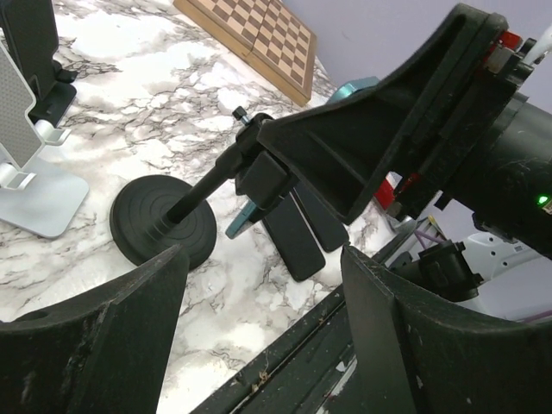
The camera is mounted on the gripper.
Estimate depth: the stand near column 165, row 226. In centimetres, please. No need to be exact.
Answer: 34
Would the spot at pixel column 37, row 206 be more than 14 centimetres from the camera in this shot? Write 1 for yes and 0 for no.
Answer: 1
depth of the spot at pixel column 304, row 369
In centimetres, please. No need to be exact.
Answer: 39
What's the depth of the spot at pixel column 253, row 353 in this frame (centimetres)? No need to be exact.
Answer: 36
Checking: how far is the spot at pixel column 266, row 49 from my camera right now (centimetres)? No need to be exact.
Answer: 63
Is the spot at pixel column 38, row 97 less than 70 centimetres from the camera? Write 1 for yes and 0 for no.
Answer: 1
